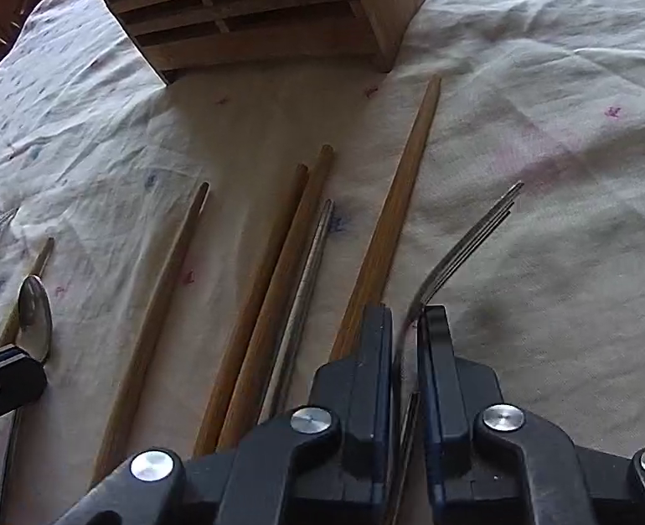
Check if the spot at pixel (68, 14) is closer to camera than the spot at pixel (155, 80). no
Quick one: the spot at pixel (126, 451) nearer the lens than the spot at pixel (171, 18)? yes
By what amount is the spot at pixel (89, 40) deeper than the spot at pixel (293, 283)? Give it in meters. Number only. 0.212
